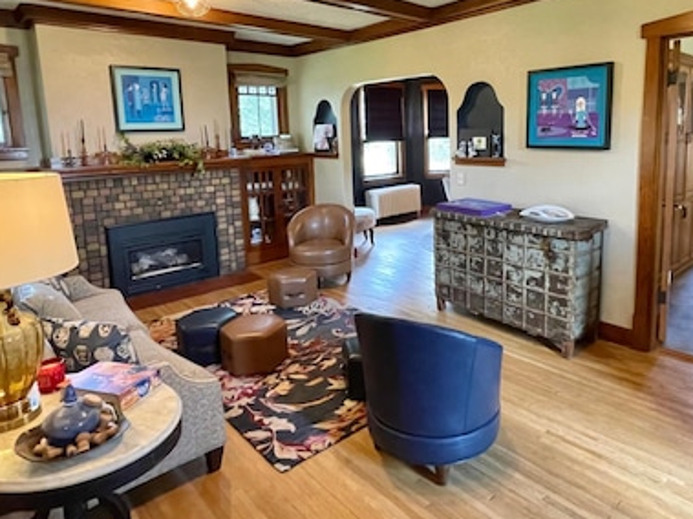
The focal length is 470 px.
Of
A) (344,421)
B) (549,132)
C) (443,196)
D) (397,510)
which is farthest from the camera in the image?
(443,196)

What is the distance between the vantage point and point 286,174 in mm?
6172

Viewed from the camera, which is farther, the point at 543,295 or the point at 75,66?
the point at 75,66

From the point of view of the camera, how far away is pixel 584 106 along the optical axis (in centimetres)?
326

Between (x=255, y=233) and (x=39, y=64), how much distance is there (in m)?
2.75

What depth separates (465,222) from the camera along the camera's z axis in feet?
12.4

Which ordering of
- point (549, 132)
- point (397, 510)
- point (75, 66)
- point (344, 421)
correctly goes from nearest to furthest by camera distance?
point (397, 510) → point (344, 421) → point (549, 132) → point (75, 66)

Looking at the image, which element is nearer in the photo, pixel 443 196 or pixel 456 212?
pixel 456 212

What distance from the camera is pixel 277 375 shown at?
3.42m

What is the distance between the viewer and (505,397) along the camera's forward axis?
2.94 m

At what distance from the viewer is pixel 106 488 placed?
1.57m

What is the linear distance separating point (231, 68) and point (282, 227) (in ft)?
6.91

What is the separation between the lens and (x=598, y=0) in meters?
3.02

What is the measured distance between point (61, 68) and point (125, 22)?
761 millimetres

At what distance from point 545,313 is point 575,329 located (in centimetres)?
22

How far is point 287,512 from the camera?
7.47 feet

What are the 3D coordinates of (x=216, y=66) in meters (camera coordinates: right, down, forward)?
(-1.48, -2.27, 5.43)

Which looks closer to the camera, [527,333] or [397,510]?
[397,510]

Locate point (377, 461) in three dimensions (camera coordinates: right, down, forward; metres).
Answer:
(0.18, 0.99, 2.53)

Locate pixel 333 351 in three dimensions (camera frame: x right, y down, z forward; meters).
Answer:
(-0.07, 0.66, 3.70)

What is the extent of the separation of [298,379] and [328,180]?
3.67m

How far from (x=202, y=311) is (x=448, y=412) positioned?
218 cm

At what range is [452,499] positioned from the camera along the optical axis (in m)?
2.23
